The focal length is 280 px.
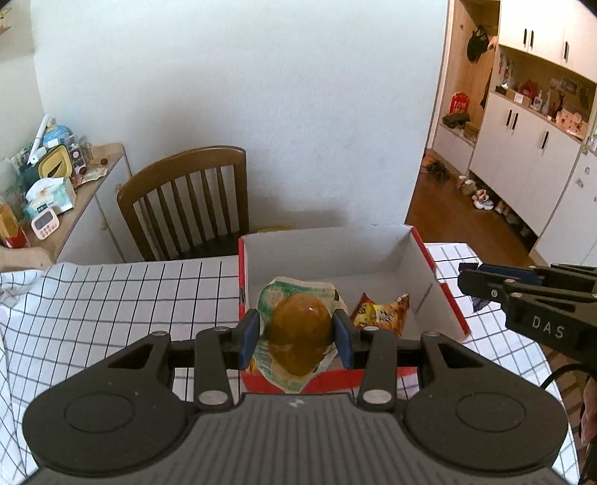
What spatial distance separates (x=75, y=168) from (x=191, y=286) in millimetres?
755

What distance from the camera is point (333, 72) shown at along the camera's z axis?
862 mm

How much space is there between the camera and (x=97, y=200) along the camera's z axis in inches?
27.53

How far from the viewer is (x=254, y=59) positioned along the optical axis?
0.79 metres

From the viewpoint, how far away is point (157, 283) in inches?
18.55

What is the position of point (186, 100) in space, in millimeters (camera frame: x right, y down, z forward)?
(-389, -528, 844)

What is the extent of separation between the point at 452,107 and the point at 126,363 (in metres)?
3.22

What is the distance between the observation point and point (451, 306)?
0.33m

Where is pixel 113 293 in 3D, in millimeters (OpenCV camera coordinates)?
(-345, 85, 444)

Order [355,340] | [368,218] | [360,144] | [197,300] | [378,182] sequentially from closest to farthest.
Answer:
[355,340]
[197,300]
[360,144]
[378,182]
[368,218]

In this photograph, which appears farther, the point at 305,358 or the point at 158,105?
the point at 158,105

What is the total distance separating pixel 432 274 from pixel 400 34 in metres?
0.95

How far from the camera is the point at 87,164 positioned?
30.96 inches

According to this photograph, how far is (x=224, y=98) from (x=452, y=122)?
2.48 meters

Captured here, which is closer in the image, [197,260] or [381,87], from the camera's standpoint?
[197,260]

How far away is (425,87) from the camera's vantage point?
925 mm

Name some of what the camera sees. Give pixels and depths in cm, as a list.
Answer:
- amber jelly cup (300, 334): 13.0 cm
- red box (450, 299): 33.3 cm
- orange packet (381, 313): 35.7 cm

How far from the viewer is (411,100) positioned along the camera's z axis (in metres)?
0.97
